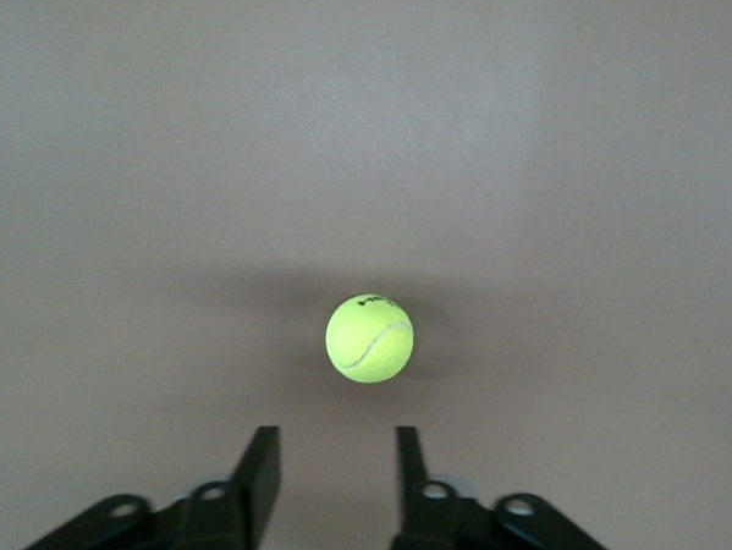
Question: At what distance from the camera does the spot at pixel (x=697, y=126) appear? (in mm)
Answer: Roughly 352 mm.

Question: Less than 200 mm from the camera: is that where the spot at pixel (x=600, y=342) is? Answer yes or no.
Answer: No.

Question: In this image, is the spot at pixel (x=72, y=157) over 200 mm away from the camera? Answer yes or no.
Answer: Yes.

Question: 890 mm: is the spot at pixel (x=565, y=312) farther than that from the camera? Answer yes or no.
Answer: No.

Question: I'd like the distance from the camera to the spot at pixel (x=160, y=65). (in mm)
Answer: Roughly 351 mm.

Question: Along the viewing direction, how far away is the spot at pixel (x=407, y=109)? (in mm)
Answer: Roughly 354 mm.

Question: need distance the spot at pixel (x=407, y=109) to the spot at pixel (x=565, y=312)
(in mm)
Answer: Roughly 203 mm.

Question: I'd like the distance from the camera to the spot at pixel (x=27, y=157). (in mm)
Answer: Roughly 366 mm.

